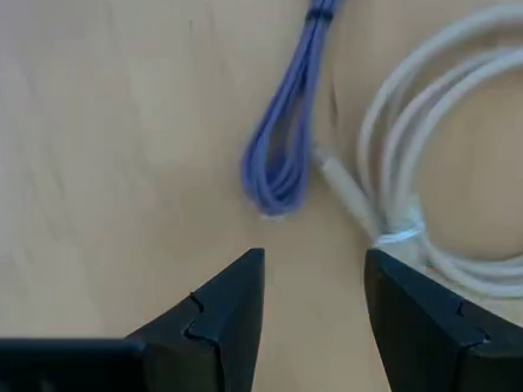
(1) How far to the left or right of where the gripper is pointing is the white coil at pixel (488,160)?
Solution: 10.2 centimetres right
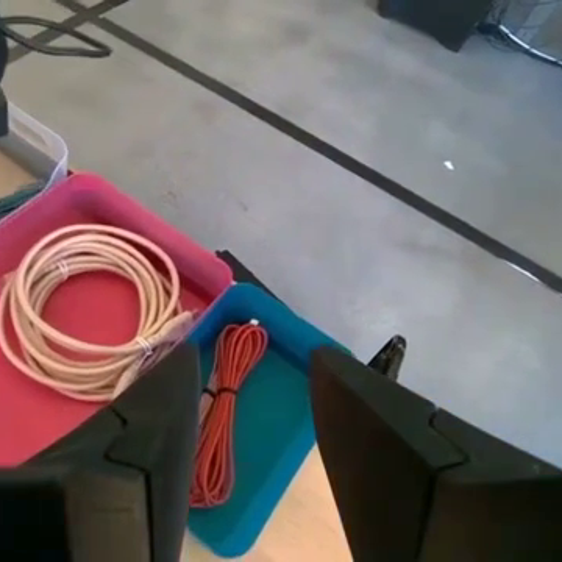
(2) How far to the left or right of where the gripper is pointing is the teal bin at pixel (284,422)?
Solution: 5.3 centimetres right
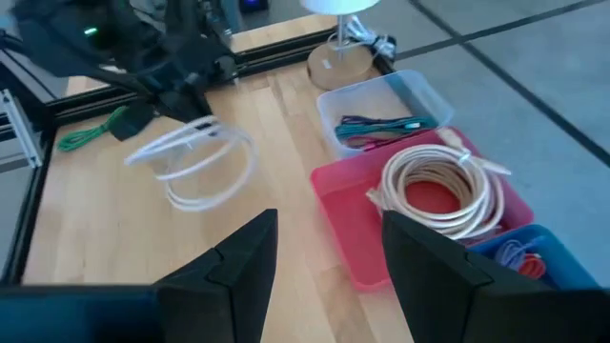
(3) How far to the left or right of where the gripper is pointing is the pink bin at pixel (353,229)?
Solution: 6.6 centimetres right
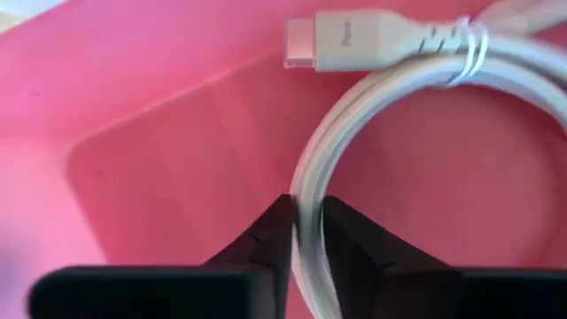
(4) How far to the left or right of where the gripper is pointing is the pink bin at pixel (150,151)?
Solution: 6.9 centimetres left
